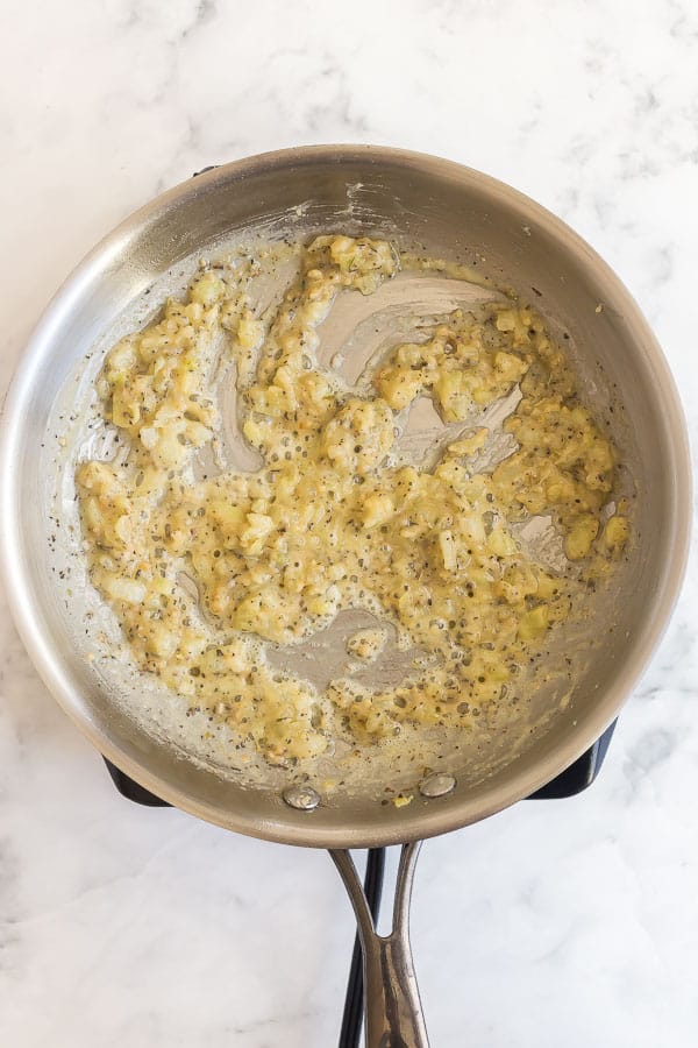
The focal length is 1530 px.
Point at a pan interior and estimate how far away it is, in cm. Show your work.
Pixel: (419, 752)
Edges: (298, 841), (386, 161)
Span in the image = √((386 − 298)² + (841 − 161)²) = 686 px
True span ≈ 26.0 cm
Distance from the camera = focal length × true span / span in the image = 1530 × 26.0 / 686 = 58.0 cm
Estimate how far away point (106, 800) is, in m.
0.604
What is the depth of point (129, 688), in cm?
58.6
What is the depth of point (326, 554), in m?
0.588
